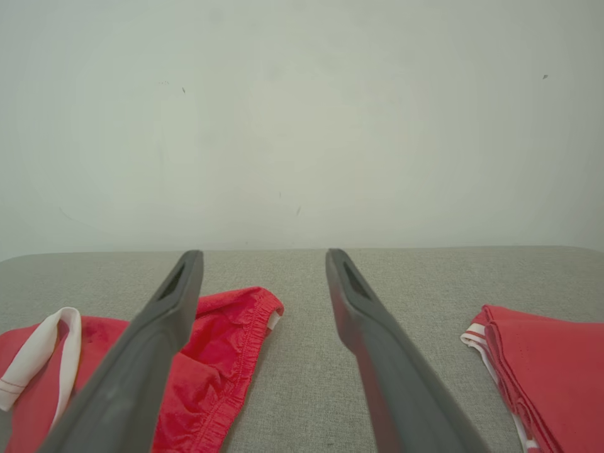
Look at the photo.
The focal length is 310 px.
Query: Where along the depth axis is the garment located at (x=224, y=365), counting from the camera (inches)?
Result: 9.8 in
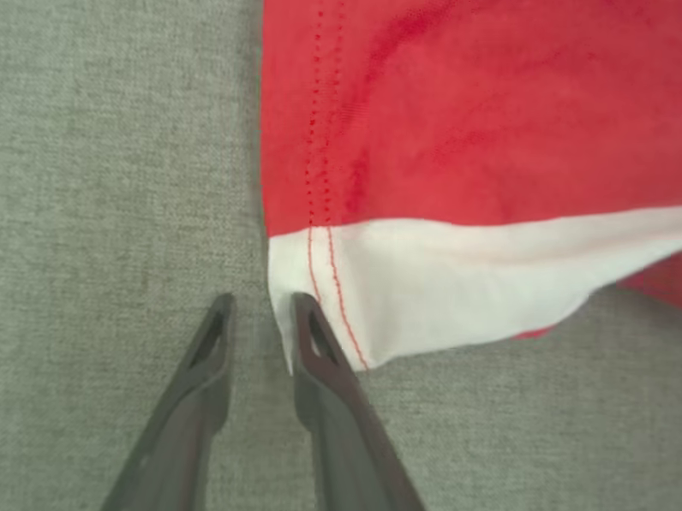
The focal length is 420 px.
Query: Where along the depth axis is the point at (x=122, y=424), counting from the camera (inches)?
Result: 3.2 in
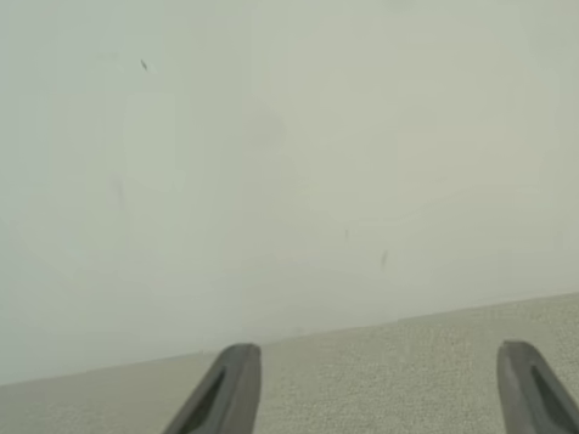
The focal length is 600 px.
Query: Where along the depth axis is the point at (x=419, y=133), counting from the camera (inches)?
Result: 22.4 in
